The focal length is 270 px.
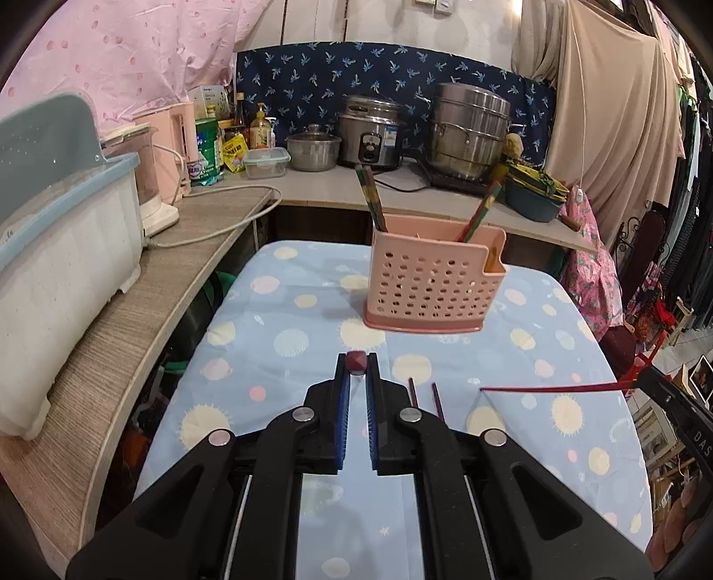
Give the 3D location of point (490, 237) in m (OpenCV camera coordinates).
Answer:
(0.189, -0.074, 0.354)

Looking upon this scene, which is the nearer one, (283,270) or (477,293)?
(477,293)

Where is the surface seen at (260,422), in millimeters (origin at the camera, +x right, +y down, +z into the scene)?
(-104, 142, 255)

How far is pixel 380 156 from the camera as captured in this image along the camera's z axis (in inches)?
33.44

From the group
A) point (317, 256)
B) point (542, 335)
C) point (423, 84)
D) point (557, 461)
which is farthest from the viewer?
point (423, 84)

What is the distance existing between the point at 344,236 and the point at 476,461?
0.81 meters

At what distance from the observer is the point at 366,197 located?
26.5 centimetres

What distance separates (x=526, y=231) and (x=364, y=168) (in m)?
0.65

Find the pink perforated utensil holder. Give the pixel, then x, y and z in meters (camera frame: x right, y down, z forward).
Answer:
(434, 279), at (0.094, -0.012, 0.324)

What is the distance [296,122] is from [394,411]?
127.2cm

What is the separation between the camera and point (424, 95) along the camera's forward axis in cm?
91.0

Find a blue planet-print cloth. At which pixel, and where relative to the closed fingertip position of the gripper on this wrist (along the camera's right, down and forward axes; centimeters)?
[285,339], offset (-9.5, 3.2, 21.9)

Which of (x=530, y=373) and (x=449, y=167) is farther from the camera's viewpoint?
(x=449, y=167)

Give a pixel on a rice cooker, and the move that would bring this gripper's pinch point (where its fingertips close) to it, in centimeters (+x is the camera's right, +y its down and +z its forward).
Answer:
(370, 134), offset (4.1, -54.0, 66.5)

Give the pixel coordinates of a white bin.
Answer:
(58,268)

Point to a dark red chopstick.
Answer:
(356, 362)

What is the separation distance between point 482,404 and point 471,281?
0.16m

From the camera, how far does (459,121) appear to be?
68.3 centimetres

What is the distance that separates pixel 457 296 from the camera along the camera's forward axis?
0.34 meters

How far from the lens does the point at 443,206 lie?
2.293 feet

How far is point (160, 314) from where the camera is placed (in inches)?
10.76

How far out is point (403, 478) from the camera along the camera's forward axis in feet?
0.72

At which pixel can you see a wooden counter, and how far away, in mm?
[133, 321], 256 mm
